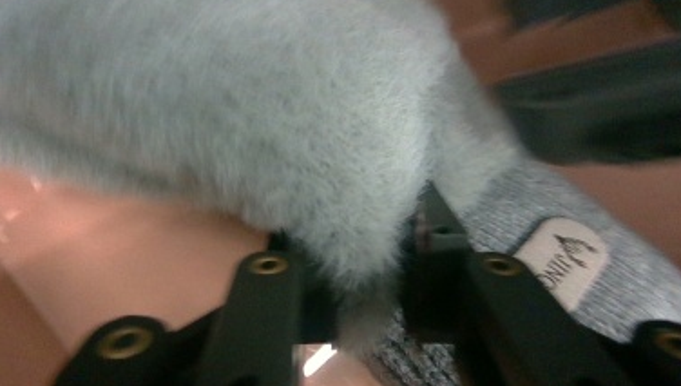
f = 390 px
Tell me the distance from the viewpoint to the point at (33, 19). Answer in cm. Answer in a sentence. From the viewpoint of this photo, the point at (33, 19) is 9.4 cm away.
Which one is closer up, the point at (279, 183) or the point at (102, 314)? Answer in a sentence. Of the point at (279, 183) and the point at (102, 314), the camera is closer to the point at (279, 183).
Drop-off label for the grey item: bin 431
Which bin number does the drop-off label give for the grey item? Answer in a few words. Bin 431
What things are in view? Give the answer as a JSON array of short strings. ["fluffy grey fabric item", "grey knitted fabric", "small tag", "black gripper fingers", "brownish surface"]
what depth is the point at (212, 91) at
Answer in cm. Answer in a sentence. The camera sees the point at (212, 91) at a depth of 8.9 cm.
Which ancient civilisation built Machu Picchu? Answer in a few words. The Inca
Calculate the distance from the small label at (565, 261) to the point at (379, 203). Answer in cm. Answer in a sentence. Measured point to point, the small label at (565, 261) and the point at (379, 203) are 6.6 cm apart.
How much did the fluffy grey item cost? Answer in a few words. Can't tell from the photo
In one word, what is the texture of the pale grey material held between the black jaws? Fluffy
